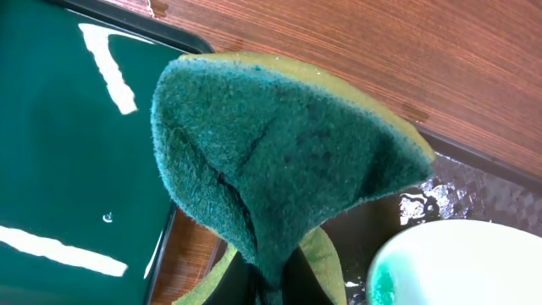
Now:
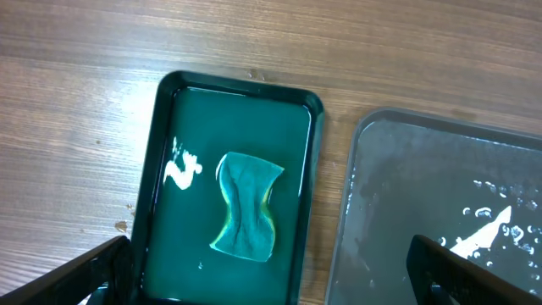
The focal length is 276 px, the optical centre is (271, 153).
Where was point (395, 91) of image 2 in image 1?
[338, 62]
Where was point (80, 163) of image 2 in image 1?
out of view
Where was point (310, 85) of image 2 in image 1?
[219, 30]
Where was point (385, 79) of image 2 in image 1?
[328, 42]
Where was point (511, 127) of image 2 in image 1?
[462, 137]
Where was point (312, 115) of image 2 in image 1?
hidden
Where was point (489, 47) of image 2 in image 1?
[471, 28]
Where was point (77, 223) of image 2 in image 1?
out of view
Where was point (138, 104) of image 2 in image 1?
out of view
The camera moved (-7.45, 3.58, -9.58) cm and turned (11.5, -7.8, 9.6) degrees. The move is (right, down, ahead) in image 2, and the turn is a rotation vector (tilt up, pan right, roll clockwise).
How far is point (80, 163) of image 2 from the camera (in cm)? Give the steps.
Match in image 1: out of view, so can't triangulate
Depth by eye ≈ 33.1 cm
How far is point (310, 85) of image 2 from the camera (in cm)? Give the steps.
Match in image 1: (219, 30)
Lens distortion: small
Without the rotation = (219, 30) rotated by (-11.5, 7.8, -9.6) degrees = (245, 100)
Shift in x = 245 − 310 = -65 px
Pixels from centre = 245 − 271 = -26 px
Depth = (focal length × move right − pixels from centre × move ahead) ÷ shift = (276 × (-7.45) − (-26) × (-9.58)) ÷ (-65) = (-2056.2 − 249.08) ÷ (-65) = -2305.28 ÷ (-65) = 35.5 cm
